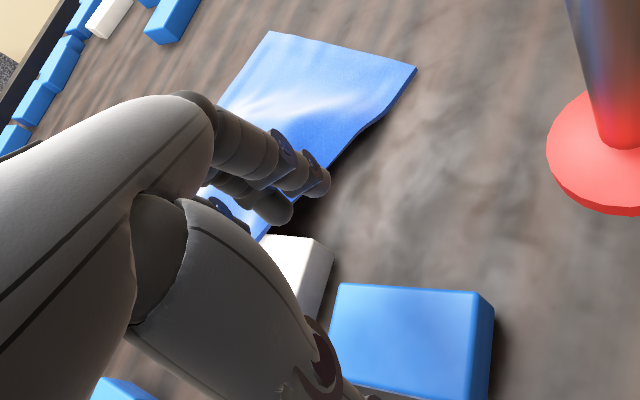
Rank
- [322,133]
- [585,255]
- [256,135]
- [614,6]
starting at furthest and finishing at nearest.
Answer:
[322,133] > [585,255] > [256,135] > [614,6]

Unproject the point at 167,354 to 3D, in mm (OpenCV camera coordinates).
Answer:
(-28, 29, 88)

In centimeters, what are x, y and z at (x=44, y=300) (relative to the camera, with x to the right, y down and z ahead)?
(-3.5, 1.3, 6.0)

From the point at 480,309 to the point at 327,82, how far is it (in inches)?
9.13

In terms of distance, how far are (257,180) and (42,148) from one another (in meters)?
0.093

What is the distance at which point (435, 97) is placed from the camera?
0.315m

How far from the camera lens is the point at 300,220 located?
13.24 inches

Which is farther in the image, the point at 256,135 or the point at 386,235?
the point at 386,235

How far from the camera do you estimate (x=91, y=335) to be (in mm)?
66

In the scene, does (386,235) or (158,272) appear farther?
(386,235)

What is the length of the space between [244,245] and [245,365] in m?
0.023

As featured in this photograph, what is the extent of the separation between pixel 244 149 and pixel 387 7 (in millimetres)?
288

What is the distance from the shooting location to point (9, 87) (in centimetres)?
87.7

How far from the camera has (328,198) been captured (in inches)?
13.00

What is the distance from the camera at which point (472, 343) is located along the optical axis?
206 mm

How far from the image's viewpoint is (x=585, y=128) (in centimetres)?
17.6

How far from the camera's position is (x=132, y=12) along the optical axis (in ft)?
2.476

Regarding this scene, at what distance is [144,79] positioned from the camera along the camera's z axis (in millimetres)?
608

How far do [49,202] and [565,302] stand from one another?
217 mm

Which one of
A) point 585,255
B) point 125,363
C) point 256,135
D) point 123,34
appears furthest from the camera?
point 123,34

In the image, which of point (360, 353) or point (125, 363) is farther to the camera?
point (125, 363)

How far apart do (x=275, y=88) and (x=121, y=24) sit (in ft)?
1.564

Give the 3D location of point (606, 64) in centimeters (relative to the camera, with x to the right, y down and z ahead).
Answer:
(8.0, -3.8, 13.1)
